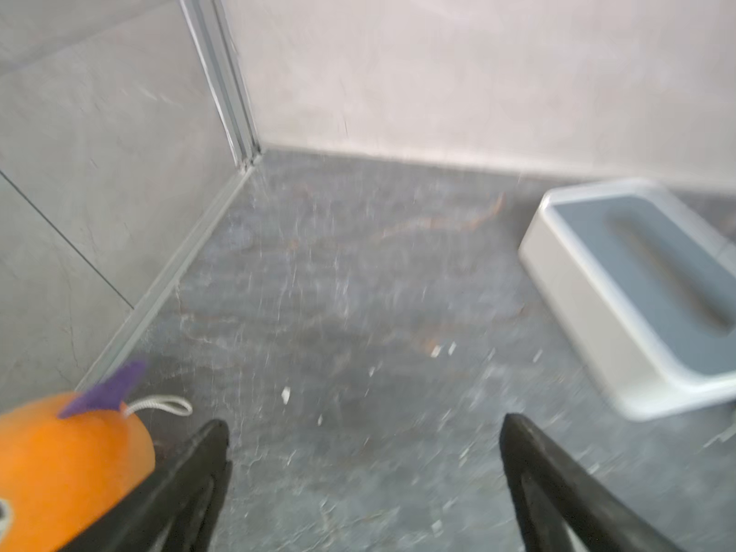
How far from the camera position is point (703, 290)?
0.24 metres

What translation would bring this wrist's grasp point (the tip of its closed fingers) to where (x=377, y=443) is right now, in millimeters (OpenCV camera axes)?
(8, 63, 125)

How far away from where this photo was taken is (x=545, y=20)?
0.33 metres

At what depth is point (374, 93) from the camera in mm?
418

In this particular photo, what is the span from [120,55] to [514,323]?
43.9cm

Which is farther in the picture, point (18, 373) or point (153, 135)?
point (153, 135)

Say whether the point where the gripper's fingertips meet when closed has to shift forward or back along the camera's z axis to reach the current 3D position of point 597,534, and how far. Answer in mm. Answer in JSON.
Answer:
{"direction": "back", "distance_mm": 37}

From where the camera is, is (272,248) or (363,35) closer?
(272,248)

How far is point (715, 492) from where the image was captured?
205mm

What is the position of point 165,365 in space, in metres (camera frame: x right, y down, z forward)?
(-0.168, 0.069, 0.257)

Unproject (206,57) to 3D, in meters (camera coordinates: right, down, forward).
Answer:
(-0.204, -0.258, 0.377)

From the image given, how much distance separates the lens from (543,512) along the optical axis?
0.08m

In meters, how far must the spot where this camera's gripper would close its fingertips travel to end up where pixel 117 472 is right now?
0.14

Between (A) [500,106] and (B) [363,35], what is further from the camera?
(A) [500,106]

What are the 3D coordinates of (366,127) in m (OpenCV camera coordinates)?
(-0.002, -0.208, 0.454)

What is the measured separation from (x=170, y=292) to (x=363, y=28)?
1.176ft

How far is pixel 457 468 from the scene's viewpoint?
21.3 centimetres

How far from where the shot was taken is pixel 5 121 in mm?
217

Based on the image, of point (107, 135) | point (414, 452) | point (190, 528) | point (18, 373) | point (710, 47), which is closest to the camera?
point (190, 528)

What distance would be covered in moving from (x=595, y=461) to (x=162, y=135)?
48.1 centimetres

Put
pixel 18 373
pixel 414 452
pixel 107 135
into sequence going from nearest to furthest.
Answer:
pixel 414 452, pixel 18 373, pixel 107 135

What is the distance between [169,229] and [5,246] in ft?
0.44

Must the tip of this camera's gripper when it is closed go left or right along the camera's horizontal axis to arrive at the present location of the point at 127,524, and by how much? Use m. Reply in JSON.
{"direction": "left", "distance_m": 0.045}

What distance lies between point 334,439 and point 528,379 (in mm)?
155

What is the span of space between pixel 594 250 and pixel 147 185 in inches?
17.08

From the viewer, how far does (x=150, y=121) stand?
32.4cm

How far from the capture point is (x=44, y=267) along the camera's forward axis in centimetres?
25.5
